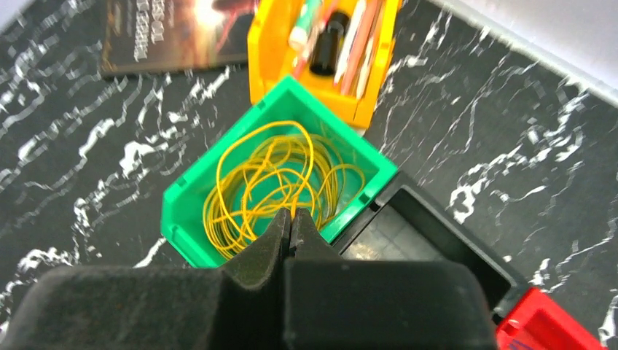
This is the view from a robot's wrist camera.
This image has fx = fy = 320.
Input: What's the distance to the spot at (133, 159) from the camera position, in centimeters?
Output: 34 centimeters, roughly.
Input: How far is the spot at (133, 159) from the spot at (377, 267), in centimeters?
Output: Approximately 37 centimeters.
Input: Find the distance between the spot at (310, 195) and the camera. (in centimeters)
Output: Estimated at 29 centimeters.
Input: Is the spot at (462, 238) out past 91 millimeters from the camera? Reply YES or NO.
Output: YES
